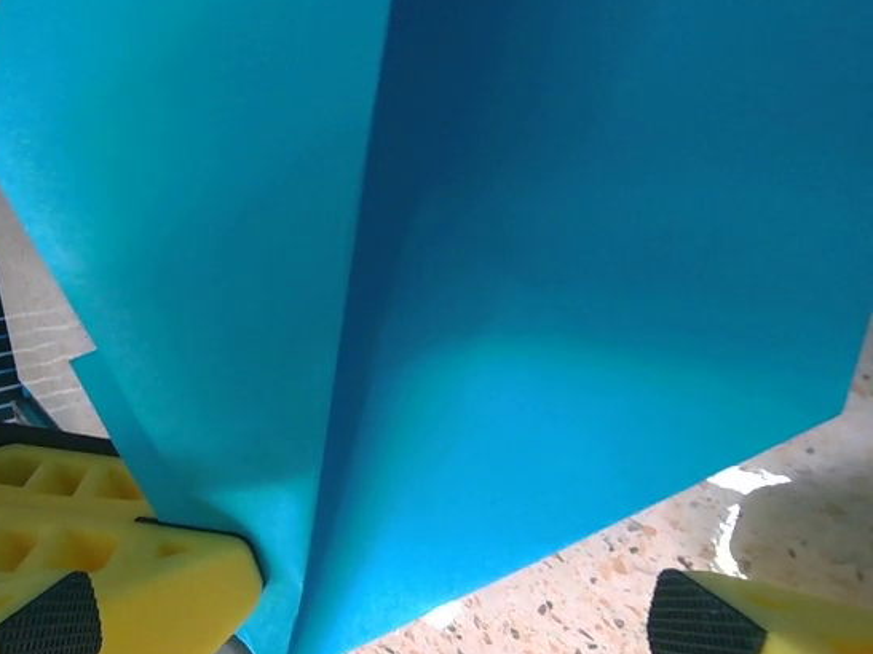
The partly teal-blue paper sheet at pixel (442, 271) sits 5.0 centimetres from the gripper's fingertips.
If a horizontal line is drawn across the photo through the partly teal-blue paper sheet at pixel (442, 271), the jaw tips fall below it.
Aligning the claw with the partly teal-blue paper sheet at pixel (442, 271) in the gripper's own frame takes 1.0 centimetres right and 4.4 centimetres up.
